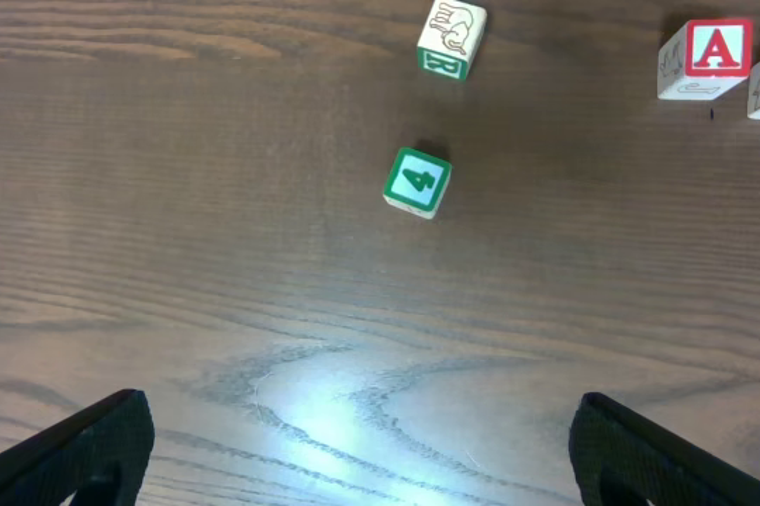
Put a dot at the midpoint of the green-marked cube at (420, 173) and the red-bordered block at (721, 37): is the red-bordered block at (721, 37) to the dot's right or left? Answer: Right
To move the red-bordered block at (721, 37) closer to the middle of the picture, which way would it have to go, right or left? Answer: Left
